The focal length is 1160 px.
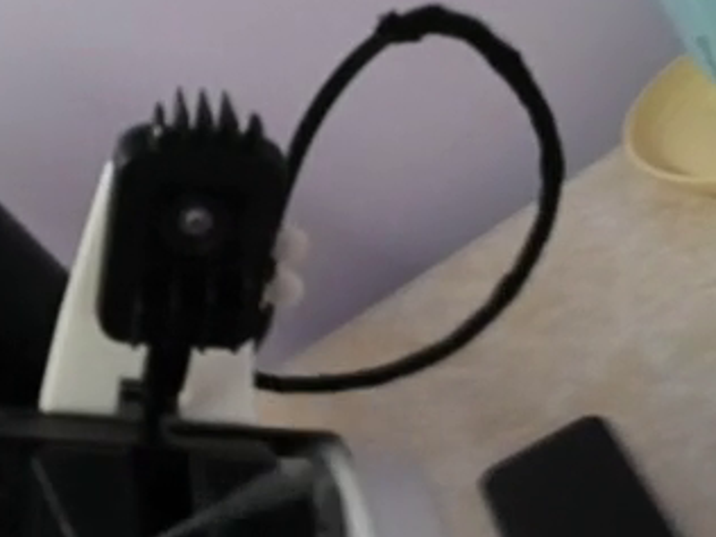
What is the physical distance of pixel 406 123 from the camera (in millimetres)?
786

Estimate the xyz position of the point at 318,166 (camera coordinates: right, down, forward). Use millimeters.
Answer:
(-27, -69, 780)

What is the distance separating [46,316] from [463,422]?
0.35 meters

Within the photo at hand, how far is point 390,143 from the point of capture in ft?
2.58

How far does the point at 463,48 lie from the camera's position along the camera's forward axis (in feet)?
2.55

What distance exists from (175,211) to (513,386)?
43.3 centimetres

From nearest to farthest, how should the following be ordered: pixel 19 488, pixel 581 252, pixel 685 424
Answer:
pixel 19 488 → pixel 685 424 → pixel 581 252

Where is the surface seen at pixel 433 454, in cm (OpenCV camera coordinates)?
(4.1, 10.0, 62.4)

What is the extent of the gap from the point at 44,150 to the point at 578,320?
0.35m

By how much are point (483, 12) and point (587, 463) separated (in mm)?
360

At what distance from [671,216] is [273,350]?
0.962 feet

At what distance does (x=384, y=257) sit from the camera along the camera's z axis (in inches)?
32.10

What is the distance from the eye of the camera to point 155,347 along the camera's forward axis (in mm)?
246

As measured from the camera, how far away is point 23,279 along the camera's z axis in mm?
323

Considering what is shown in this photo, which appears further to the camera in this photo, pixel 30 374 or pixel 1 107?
pixel 1 107

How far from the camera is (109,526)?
223 millimetres

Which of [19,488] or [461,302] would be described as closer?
[19,488]

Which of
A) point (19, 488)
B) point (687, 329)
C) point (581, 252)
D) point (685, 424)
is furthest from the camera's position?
point (581, 252)

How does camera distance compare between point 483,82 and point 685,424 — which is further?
point 483,82

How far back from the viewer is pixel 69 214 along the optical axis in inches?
29.64

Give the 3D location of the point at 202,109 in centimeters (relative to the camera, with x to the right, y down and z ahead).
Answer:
(-3.1, -3.2, 23.0)

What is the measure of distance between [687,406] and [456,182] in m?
0.30

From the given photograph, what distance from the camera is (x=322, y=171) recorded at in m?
0.78
